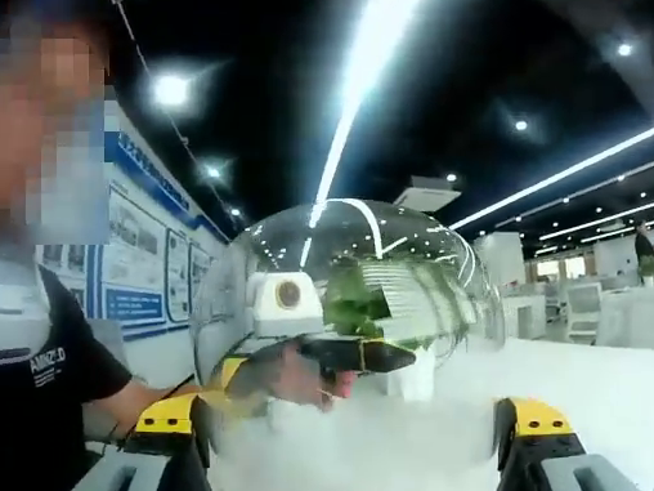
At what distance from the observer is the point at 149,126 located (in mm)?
2116

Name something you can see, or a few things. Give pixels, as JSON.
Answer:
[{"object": "clear dome cover", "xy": [348, 293]}]

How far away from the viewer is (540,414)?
0.06 metres

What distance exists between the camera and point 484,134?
101.61 inches

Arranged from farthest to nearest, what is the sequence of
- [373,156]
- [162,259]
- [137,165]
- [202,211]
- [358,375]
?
[202,211]
[373,156]
[162,259]
[137,165]
[358,375]

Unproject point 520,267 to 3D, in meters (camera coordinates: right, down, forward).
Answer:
(3.841, 0.363, 4.439)

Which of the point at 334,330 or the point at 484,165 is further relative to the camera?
the point at 484,165

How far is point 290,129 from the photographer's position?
2.82 metres

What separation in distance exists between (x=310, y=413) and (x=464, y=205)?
4.90 metres

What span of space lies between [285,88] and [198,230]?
271.8cm

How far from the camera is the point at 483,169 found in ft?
10.63

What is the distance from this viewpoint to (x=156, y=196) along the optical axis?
2544mm

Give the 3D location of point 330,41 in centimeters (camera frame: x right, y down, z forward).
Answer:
(-2.2, -161.4, 171.6)

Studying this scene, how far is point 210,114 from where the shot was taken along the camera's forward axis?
2.47 metres

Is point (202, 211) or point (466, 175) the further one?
point (202, 211)

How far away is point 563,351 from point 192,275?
4098 mm

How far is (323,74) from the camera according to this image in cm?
205.4

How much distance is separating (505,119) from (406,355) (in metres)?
3.21
